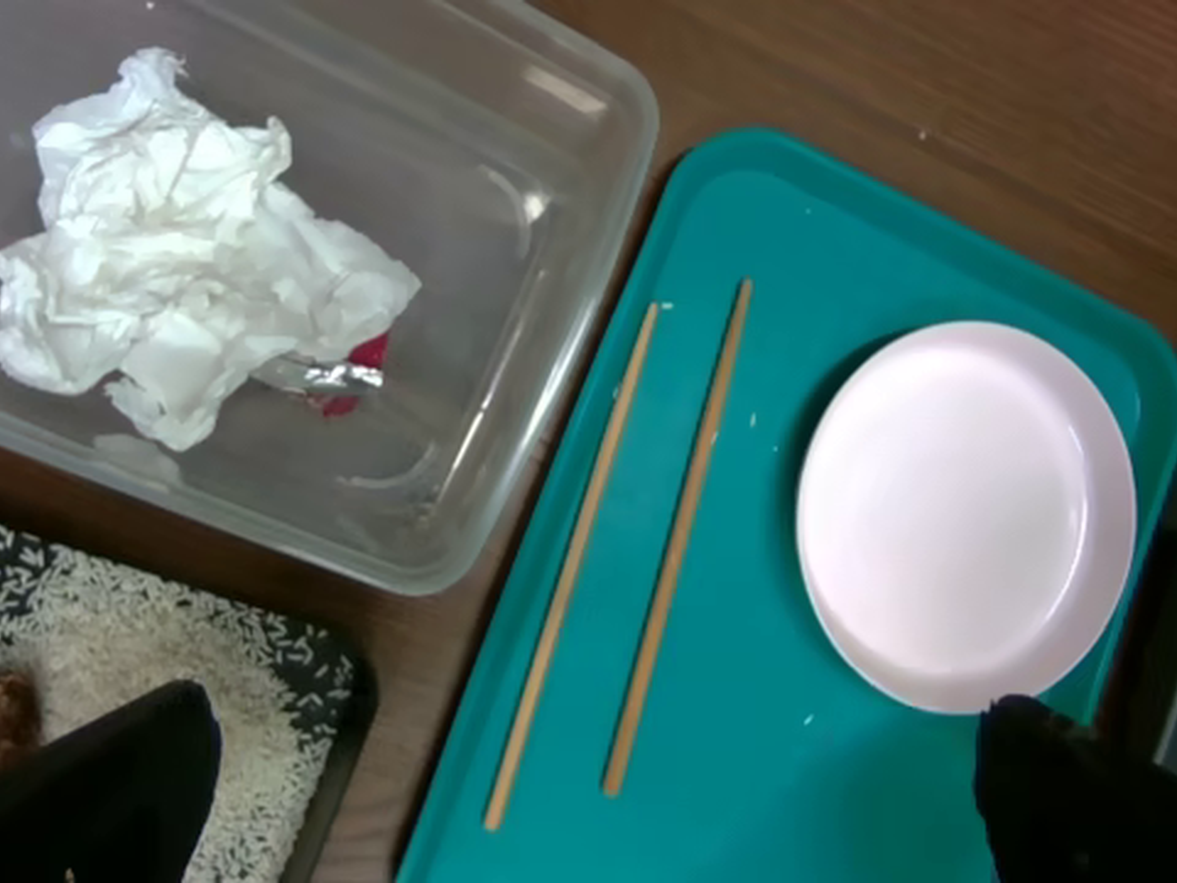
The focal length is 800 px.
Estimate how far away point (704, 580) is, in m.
0.37
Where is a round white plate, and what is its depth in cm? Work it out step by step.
Location: (967, 516)
Edge pixels: (966, 322), (966, 712)
Span in pixels = 712 - 322 = 390 px
True span: about 18.7 cm
Distance from the camera = focal length * true span / span in pixels = 800 * 18.7 / 390 = 38.4 cm
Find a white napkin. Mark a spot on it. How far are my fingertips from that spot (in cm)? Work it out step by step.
Where the fingertips would meet: at (594, 725), depth: about 9.5 cm
White napkin: at (187, 278), depth: about 26.9 cm
Forward = object depth - fingertip depth = 26.9 - 9.5 = 17.4 cm
Right of the fingertips: about -14.0 cm
Down from the fingertips: about -9.0 cm
Total distance = sqrt(forward^2 + right^2 + down^2) = sqrt(17.4^2 + (-14.0)^2 + (-9.0)^2) = 24.1 cm
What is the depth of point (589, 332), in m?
0.36
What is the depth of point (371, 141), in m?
0.34
